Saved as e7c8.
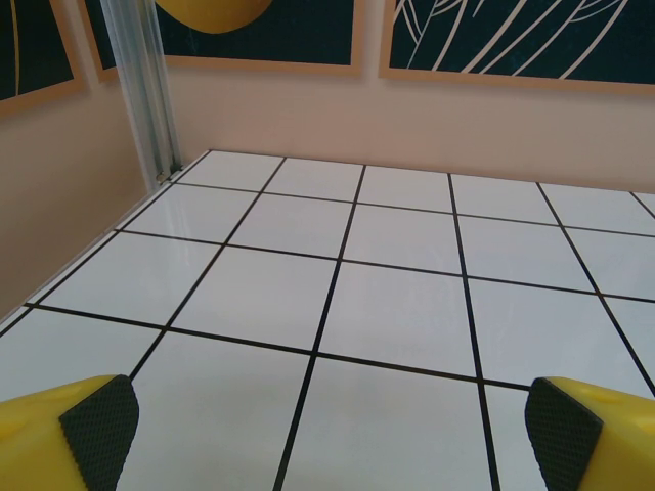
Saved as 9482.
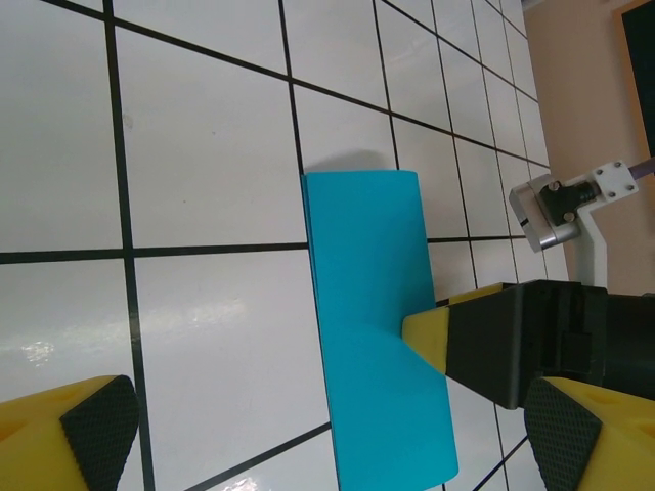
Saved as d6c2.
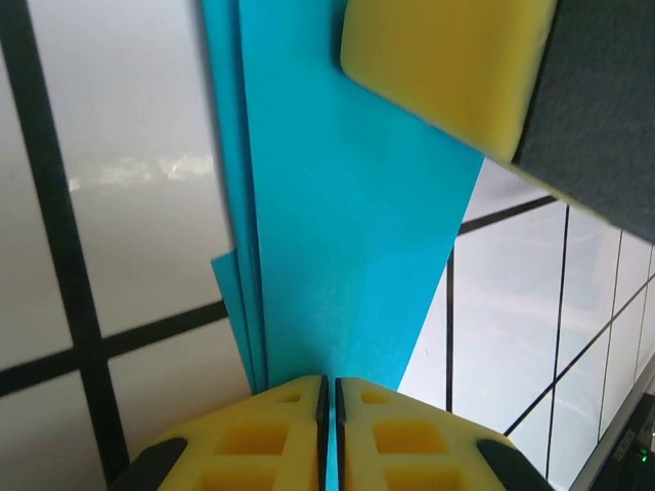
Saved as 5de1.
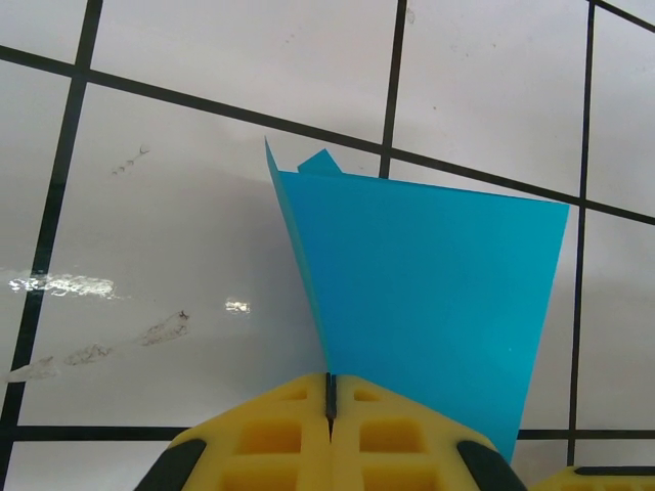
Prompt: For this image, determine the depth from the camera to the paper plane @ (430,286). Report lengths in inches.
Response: About 4.4 inches from the camera.

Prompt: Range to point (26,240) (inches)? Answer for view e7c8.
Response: I'd estimate 13.0 inches.

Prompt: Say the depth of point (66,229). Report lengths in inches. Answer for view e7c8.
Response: The camera is 14.6 inches from point (66,229).

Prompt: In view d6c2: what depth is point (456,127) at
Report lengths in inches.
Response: Approximately 2.5 inches.

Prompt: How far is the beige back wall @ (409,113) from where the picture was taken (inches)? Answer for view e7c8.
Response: It's 17.9 inches away.

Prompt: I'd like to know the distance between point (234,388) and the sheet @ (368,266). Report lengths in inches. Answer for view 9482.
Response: Estimated: 4.1 inches.

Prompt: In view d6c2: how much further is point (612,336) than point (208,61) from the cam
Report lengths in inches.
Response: I'd say 8.5 inches.

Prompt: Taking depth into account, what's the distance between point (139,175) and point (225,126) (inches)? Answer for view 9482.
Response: Around 2.1 inches.

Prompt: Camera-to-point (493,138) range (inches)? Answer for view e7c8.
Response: The depth is 17.9 inches.

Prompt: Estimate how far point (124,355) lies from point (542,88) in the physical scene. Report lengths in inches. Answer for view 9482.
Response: Close to 28.3 inches.

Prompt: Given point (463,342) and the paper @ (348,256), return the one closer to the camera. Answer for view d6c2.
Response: The paper @ (348,256), by the look of it.

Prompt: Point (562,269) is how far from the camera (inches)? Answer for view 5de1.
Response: I'd estimate 6.8 inches.

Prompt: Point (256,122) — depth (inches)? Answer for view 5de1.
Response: Looks like 5.2 inches.

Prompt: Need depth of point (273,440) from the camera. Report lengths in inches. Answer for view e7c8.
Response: About 8.1 inches.

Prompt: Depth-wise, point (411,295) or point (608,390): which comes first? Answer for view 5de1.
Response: Point (411,295) sits closer.

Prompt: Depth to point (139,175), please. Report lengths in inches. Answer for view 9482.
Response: Approximately 6.7 inches.

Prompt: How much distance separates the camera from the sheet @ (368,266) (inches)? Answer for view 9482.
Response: The depth is 9.7 inches.

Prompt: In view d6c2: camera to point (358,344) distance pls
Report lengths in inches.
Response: Somewhere near 4.1 inches.

